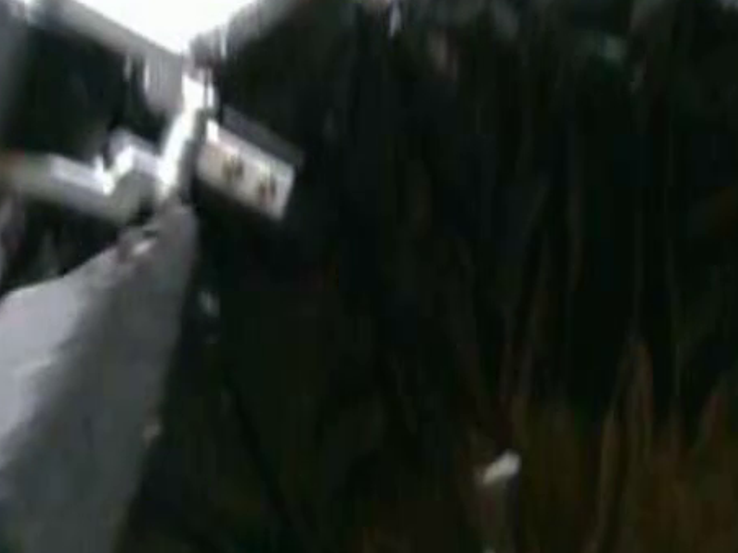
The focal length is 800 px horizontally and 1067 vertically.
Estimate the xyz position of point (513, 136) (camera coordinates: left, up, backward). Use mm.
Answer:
(-42, 30, -224)

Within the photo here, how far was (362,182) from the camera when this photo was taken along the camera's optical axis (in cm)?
23.9

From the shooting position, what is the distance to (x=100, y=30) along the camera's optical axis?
18.6 cm

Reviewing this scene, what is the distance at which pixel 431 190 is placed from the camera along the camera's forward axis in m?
0.239

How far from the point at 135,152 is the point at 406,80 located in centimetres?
7.6

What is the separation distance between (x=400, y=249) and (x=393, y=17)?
56 mm

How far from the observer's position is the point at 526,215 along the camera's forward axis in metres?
0.235

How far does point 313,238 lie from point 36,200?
81 millimetres

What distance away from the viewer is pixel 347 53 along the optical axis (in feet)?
0.736

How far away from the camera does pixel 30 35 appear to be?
17.1 cm

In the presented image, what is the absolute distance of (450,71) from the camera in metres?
0.220

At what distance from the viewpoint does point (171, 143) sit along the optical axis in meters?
0.203

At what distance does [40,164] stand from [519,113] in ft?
0.403

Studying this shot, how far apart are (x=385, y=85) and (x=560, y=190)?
0.182 feet

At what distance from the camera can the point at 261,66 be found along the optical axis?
0.711 ft

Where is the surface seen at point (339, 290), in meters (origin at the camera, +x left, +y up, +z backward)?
(0.009, -0.003, -0.257)

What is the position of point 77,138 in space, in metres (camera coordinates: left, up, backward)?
(0.067, 0.024, -0.189)
